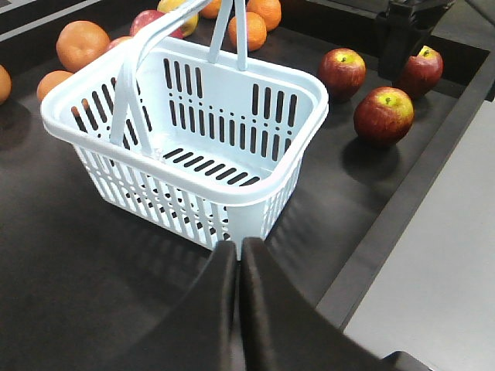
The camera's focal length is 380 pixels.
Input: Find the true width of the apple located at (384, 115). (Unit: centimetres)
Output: ~7.3cm
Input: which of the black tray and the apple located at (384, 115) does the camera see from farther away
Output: the apple
